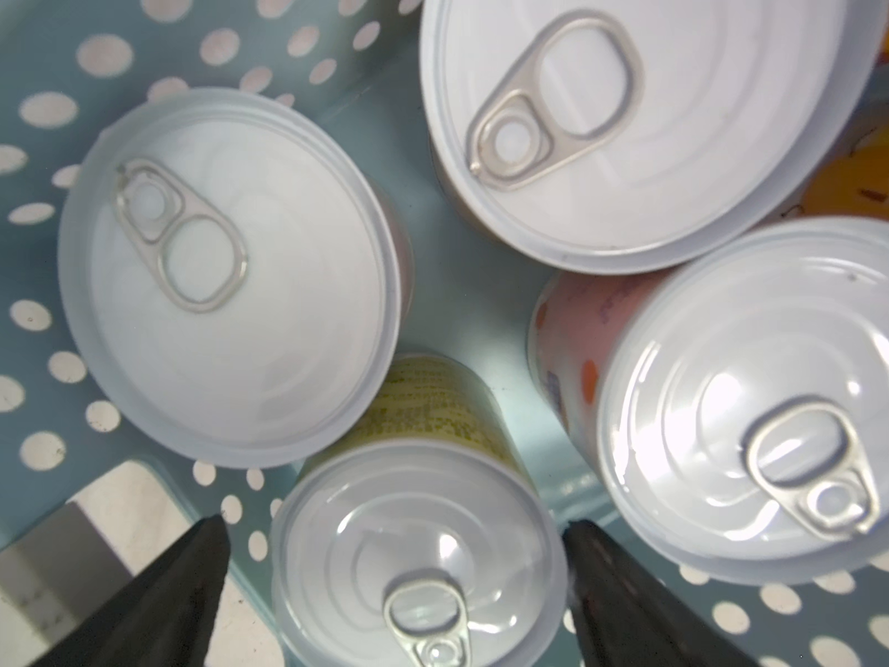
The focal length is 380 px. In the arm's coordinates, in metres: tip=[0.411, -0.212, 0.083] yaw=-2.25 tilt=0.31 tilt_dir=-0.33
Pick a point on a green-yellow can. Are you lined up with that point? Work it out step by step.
Green-yellow can: pixel (418, 555)
Where the gripper would land: (398, 540)
Error right in the image ≈ 0.005 m
Error up in the image ≈ -0.003 m
Image right, in the arm's axes = (cos(yaw), sin(yaw)) = (cos(-2.25), sin(-2.25)) = (-0.628, -0.778)
Image up, in the arm's axes = (-sin(yaw), cos(yaw)) = (0.778, -0.628)
Move = error right * image right + error up * image up = 0.005 * (-0.628, -0.778) + (-0.003) * (0.778, -0.628) = (-0.005, -0.002) m
Goal = tip + move = (0.411, -0.212) + (-0.005, -0.002) = (0.406, -0.214) m
Length of the move = sqrt((-0.005)^2 + (-0.002)^2) = 0.005 m
Lined up (within 0.02 m)? 0.005 < 0.02, so yes
